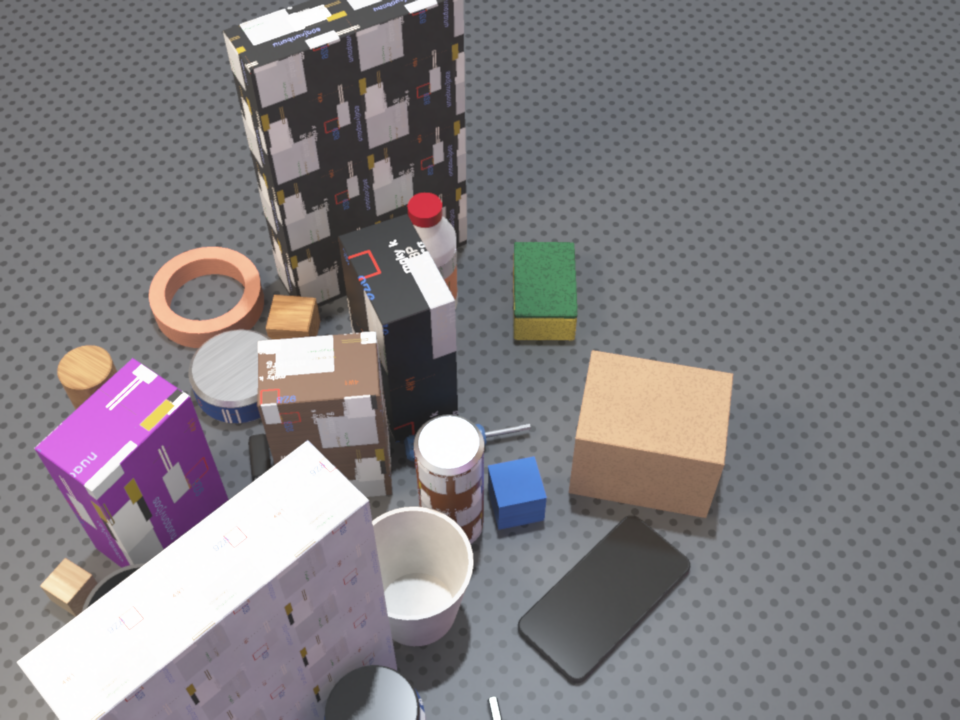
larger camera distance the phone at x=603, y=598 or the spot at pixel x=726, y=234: the spot at pixel x=726, y=234
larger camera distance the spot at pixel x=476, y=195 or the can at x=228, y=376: the spot at pixel x=476, y=195
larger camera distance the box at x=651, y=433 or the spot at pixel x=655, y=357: the spot at pixel x=655, y=357
